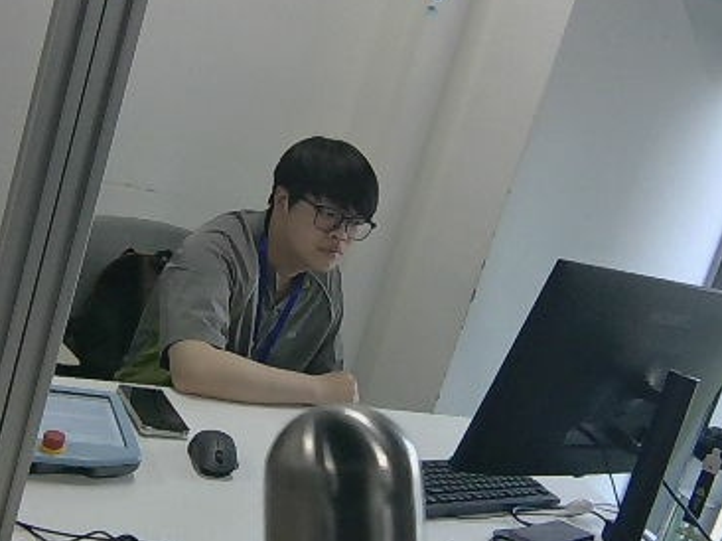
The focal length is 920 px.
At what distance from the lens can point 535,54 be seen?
248.7 cm

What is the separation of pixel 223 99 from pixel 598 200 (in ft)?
3.745

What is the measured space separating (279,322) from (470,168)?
0.958 m

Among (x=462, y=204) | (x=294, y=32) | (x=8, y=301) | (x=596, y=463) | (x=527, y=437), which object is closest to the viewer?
(x=8, y=301)

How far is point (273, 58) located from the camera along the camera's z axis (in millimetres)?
2803

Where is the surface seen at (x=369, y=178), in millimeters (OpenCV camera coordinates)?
(17, -181, 1811)

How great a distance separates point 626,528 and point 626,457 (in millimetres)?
134

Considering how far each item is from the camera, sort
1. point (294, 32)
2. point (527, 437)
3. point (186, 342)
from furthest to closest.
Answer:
point (294, 32)
point (186, 342)
point (527, 437)

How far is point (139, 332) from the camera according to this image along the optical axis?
6.311ft

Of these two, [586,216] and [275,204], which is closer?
[275,204]

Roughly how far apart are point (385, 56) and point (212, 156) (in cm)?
63.9

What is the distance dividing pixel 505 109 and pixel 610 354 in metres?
1.385

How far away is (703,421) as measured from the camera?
1.502 m

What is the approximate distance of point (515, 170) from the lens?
2495mm

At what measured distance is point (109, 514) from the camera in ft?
3.625

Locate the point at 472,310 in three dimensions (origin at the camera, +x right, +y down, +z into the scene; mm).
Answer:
(305, 112, 2573)

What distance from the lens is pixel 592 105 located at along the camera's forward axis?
8.394ft

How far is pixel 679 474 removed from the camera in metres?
1.437

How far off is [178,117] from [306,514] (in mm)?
2696

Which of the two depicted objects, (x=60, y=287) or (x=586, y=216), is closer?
(x=60, y=287)

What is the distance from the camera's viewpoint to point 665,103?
8.865ft

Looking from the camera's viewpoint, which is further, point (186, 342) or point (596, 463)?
point (186, 342)

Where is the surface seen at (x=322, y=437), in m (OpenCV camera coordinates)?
(-0.005, 0.023, 0.126)
